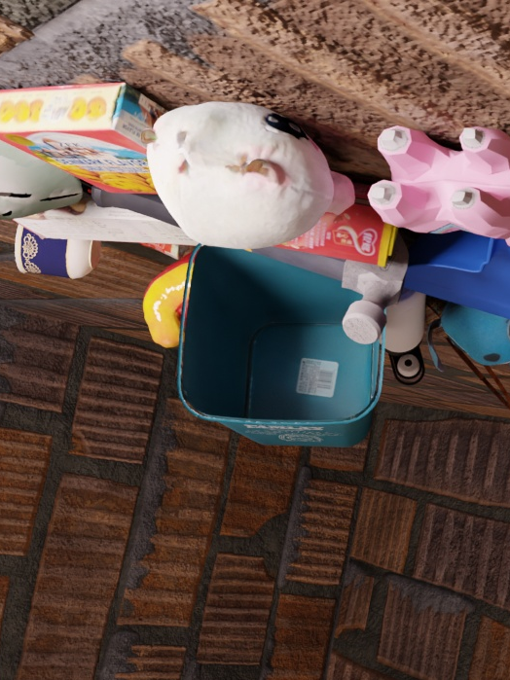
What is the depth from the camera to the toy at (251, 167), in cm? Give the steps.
Opposite edges: (151, 178), (349, 179)
Physical span across the view ≈ 14.7 cm
Span in the image = √((349 − 151)² + (179 − 178)²) = 198 px
Focal length ≈ 890 px
Distance = focal length × physical span / span in the image = 890 × 14.7 / 198 = 66.1 cm
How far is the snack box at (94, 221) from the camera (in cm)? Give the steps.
Opposite edges: (13, 220), (179, 228)
Physical span across the view ≈ 17.8 cm
Span in the image = √((179 − 13)² + (228 − 220)²) = 166 px
Distance = focal length × physical span / span in the image = 890 × 17.8 / 166 = 95.4 cm
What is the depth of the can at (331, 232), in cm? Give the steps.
Opposite edges: (280, 244), (386, 264)
Physical span across the view ≈ 9.4 cm
Span in the image = √((386 − 280)² + (264 − 244)²) = 108 px
Distance = focal length × physical span / span in the image = 890 × 9.4 / 108 = 77.5 cm
